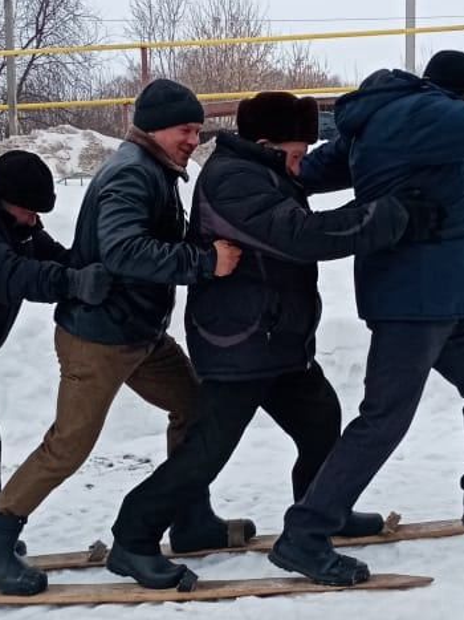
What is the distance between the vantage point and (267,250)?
11.1 ft

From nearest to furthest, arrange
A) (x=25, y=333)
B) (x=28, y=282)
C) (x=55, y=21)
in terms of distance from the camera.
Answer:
(x=28, y=282) < (x=25, y=333) < (x=55, y=21)

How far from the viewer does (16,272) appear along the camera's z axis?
10.8 feet

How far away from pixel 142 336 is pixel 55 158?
581 inches

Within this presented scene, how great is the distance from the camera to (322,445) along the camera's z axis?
382 cm

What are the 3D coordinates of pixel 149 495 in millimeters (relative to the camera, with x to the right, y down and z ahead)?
(-275, 616, 3559)

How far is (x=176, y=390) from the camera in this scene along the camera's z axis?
3765 mm

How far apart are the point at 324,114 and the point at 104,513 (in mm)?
8460

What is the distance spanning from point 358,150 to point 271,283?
1.78 feet

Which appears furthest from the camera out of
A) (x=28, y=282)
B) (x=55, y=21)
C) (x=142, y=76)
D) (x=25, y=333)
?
(x=55, y=21)

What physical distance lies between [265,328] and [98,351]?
0.54 metres

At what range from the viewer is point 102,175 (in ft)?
11.2

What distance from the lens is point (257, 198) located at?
11.1 feet

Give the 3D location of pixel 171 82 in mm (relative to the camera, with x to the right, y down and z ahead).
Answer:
(-194, -726, 3453)

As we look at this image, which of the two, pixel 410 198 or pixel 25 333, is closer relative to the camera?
pixel 410 198

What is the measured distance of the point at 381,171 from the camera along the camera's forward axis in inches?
138

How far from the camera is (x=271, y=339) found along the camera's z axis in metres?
3.46

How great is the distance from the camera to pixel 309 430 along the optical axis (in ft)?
12.5

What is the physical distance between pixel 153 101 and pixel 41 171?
1.38 ft

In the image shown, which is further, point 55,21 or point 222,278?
point 55,21

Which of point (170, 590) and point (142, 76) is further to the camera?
point (142, 76)

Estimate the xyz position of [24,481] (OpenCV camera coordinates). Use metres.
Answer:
(-0.67, 0.55, 3.47)

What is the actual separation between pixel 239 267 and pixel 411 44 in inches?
556
